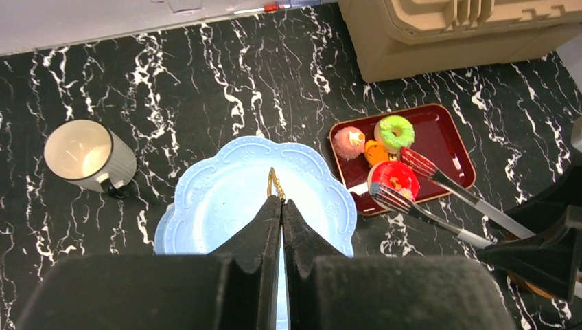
Camera-to-pixel x=473, y=51 range?
Answer:
20.7 in.
Let me know the depth of pixel x=71, y=48.
Answer:
21.0 in.
What's the depth of pixel x=157, y=166 in this frame?
Answer:
19.3 in.
